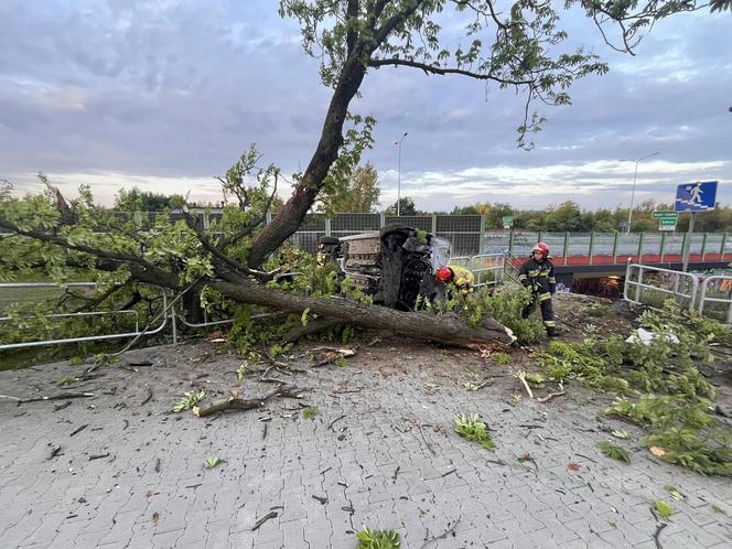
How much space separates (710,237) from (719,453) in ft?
93.2

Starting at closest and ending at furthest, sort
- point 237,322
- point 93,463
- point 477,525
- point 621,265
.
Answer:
point 477,525, point 93,463, point 237,322, point 621,265

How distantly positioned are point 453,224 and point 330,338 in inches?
546

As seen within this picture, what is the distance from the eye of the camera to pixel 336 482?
2334 mm

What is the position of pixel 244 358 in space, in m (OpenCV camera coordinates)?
(-1.55, 1.07, 4.53)

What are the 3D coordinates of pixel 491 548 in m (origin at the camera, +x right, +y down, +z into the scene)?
(0.65, 1.43, 1.86)

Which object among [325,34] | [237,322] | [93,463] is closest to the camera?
[93,463]

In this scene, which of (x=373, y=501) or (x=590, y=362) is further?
(x=590, y=362)

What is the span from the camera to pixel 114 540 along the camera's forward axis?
186 cm

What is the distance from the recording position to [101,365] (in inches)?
167

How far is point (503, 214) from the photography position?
5262 cm

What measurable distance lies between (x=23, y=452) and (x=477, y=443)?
3400 mm

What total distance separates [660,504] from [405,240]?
4249 millimetres

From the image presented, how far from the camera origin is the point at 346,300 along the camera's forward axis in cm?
498

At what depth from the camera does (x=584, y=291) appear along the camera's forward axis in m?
21.2

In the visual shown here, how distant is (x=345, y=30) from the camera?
17.6 ft

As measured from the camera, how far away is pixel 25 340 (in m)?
4.55

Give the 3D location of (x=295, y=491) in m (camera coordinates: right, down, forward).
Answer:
(-0.44, 1.37, 2.25)

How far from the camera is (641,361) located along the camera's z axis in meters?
4.29

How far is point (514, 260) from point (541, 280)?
35.0 ft

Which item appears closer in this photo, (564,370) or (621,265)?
(564,370)

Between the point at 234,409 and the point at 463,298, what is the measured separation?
3.27 m

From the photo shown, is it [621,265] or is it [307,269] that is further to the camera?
[621,265]
